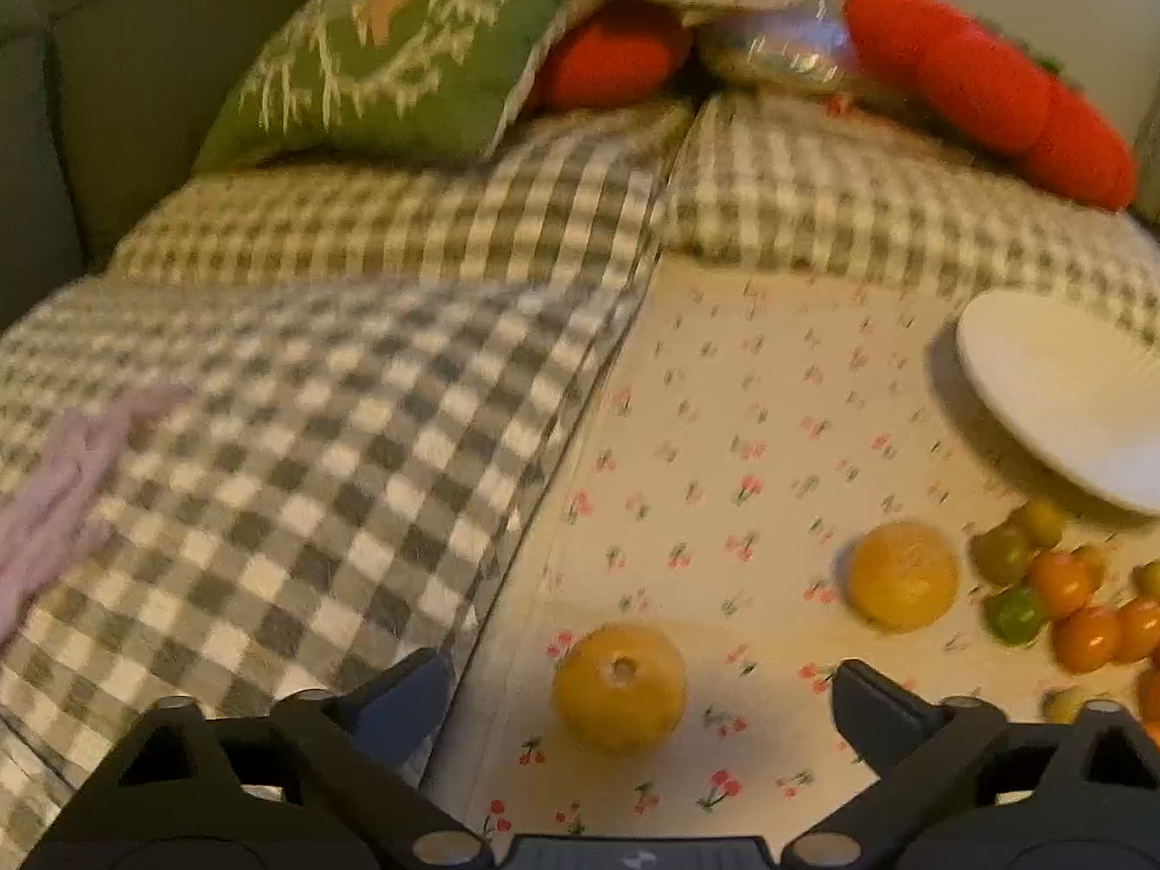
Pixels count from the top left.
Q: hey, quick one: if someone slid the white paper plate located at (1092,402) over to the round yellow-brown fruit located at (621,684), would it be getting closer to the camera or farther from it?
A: closer
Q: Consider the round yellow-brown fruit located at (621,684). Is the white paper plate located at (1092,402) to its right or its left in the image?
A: right
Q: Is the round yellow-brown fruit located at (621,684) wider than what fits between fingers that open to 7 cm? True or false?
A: false
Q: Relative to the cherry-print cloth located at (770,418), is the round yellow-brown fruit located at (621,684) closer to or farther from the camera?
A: closer
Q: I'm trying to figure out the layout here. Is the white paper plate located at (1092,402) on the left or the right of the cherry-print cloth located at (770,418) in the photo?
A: right
